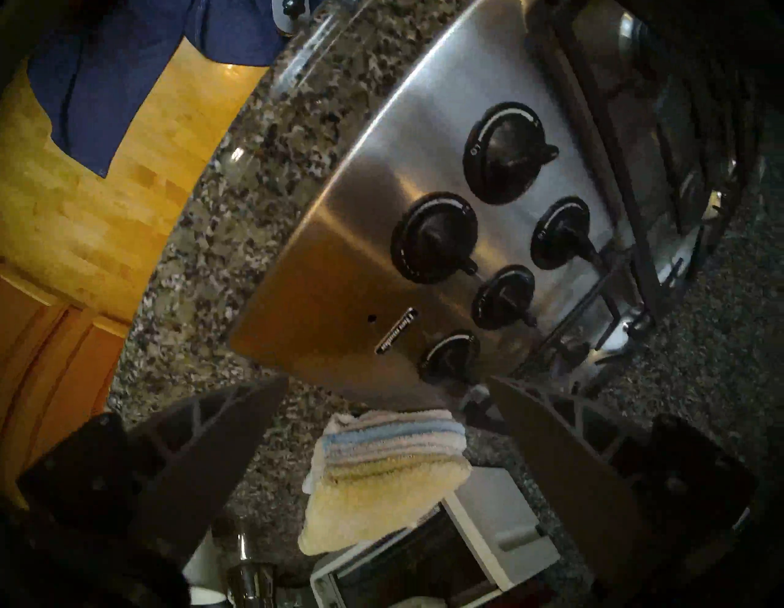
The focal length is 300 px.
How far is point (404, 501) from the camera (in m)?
0.255
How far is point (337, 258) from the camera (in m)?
0.197
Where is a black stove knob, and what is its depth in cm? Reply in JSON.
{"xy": [507, 150], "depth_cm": 18.8}
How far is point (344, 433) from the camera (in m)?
0.274
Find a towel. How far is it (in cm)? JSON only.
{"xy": [382, 467], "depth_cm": 23.7}
